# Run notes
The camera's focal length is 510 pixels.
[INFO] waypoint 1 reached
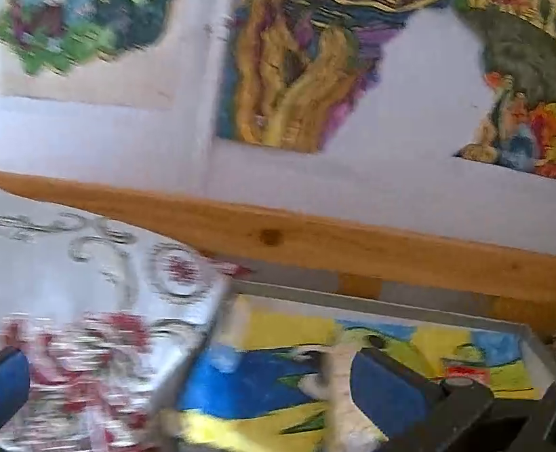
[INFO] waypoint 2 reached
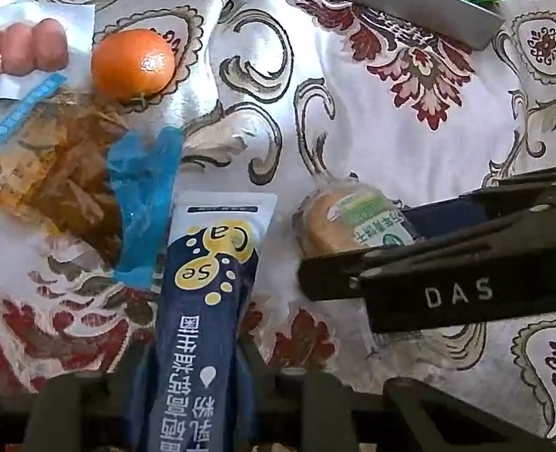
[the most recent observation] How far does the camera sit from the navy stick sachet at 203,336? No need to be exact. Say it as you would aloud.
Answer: Fourteen centimetres.
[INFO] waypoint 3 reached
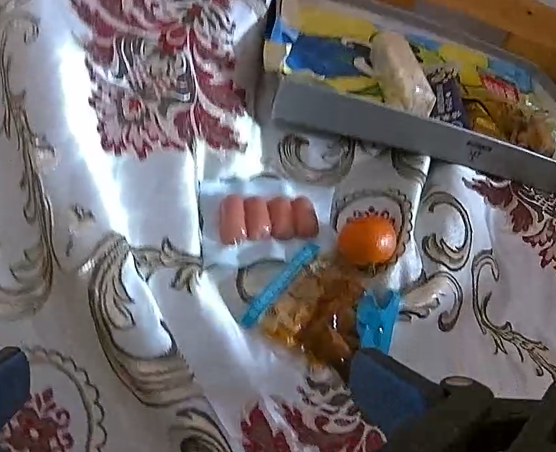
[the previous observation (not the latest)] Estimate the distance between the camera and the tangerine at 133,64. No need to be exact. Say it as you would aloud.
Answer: Twenty centimetres.
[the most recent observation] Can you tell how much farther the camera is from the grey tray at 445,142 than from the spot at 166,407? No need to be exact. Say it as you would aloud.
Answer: Eighteen centimetres.
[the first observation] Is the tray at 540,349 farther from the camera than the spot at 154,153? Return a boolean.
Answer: False
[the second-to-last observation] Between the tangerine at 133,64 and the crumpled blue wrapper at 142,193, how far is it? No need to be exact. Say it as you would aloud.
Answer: Six centimetres.
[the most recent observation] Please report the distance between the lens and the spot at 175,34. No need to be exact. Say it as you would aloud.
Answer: Thirty-six centimetres.
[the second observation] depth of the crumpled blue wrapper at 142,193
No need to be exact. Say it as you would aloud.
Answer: Twenty centimetres.
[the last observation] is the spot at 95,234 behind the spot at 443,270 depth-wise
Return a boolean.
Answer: False
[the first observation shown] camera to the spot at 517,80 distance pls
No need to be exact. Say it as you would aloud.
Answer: Fifty-six centimetres.
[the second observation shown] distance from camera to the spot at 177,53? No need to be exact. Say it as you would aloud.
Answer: Twenty-three centimetres.
